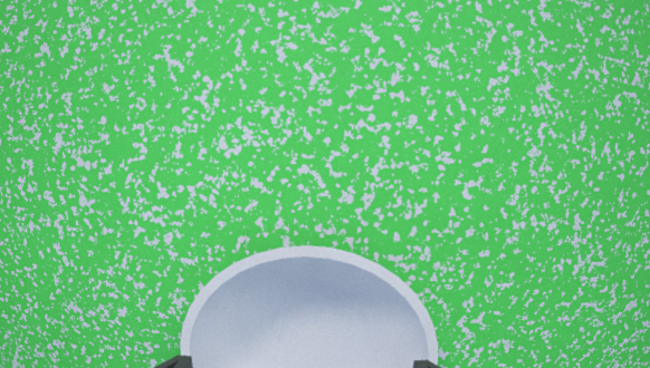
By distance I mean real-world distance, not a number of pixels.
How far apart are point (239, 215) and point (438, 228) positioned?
0.064 metres

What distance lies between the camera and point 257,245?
5.46 inches

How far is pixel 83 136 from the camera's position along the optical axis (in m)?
0.133

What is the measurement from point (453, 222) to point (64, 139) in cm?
13.6

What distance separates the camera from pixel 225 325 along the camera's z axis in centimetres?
13.6

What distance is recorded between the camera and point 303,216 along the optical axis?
0.137 meters

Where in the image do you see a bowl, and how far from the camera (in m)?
[307,349], 0.141 m

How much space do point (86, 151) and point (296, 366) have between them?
4.13 inches

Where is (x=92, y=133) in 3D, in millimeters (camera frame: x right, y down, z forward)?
(-79, -18, 132)

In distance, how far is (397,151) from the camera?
0.132m

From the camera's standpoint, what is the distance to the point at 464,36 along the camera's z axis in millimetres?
125

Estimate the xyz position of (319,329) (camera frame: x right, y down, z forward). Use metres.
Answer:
(-0.001, 0.049, 0.140)

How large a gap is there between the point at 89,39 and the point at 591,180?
179mm

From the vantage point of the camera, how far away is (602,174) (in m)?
0.132

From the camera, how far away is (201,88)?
5.10 inches
